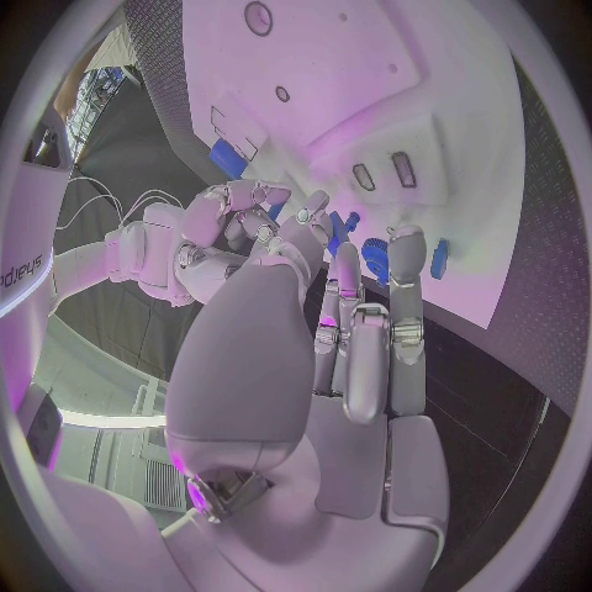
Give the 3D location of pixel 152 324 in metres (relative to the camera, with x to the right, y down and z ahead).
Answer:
(-0.969, 0.151, 0.853)

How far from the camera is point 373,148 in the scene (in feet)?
0.299

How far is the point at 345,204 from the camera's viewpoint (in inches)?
6.55

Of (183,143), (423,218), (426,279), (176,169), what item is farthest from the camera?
(176,169)

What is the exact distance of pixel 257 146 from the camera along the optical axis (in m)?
0.156

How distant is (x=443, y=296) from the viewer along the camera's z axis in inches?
6.54

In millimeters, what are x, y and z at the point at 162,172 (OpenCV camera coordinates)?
(-829, -611, 706)

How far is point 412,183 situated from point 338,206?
0.338ft

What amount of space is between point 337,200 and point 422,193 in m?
0.099

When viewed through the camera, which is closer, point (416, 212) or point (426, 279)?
point (416, 212)

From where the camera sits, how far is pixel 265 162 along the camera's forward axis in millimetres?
208

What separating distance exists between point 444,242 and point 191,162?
27.12 inches

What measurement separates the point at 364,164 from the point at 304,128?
5.8 centimetres

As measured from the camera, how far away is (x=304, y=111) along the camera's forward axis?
99 millimetres

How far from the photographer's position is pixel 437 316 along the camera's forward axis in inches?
8.40

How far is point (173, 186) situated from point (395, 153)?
1.184 meters

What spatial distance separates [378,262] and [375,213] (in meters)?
0.053

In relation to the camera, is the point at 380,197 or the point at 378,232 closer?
the point at 380,197

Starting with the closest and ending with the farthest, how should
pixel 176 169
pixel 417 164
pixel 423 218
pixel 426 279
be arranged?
1. pixel 417 164
2. pixel 423 218
3. pixel 426 279
4. pixel 176 169

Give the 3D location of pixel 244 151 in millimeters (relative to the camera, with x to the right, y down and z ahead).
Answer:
(-68, -150, 177)

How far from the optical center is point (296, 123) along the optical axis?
0.379ft

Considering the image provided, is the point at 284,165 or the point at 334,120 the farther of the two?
the point at 284,165

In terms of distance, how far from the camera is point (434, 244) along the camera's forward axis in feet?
0.402
